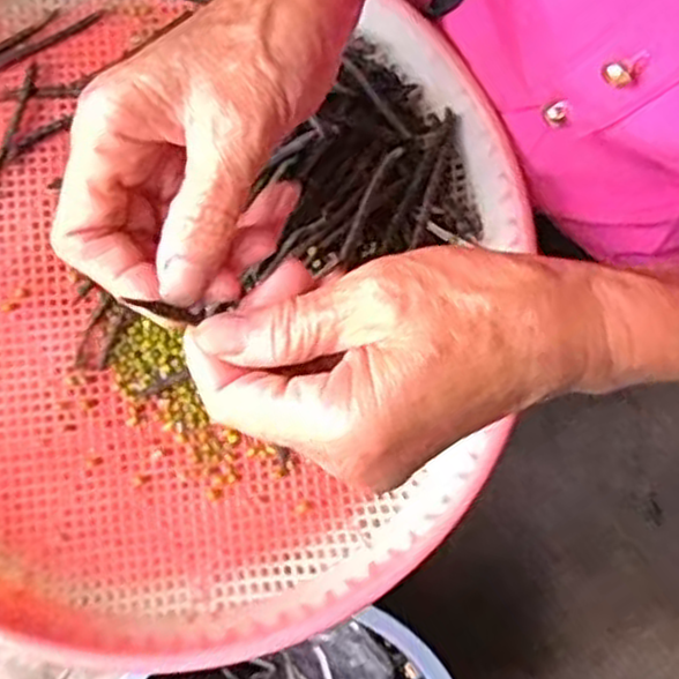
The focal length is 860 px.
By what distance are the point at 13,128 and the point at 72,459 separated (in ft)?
0.553

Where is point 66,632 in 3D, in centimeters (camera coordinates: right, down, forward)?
(-12.0, 12.5, 38.4)

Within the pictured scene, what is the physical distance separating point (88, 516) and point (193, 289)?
7.67 inches

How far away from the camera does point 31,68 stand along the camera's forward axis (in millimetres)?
427

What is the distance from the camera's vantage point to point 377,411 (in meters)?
0.250

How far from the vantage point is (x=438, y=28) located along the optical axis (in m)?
0.423

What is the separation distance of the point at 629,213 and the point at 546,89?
132 millimetres

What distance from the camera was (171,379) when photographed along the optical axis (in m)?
0.430

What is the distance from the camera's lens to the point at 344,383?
10.01 inches

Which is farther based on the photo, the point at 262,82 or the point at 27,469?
the point at 27,469

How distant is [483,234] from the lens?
451 mm

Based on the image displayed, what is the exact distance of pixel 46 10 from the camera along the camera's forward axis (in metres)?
0.431

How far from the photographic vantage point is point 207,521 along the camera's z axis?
1.417 ft

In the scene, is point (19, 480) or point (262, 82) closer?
point (262, 82)

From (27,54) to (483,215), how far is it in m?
0.252

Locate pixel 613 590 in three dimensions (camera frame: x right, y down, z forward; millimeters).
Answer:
(267, 241, 883)

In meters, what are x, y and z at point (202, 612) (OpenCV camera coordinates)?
(-0.065, 0.126, 0.416)

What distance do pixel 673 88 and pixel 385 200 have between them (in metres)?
0.185

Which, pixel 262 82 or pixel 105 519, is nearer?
pixel 262 82

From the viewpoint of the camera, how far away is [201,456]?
432 mm

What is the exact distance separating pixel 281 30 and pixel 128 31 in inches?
8.51
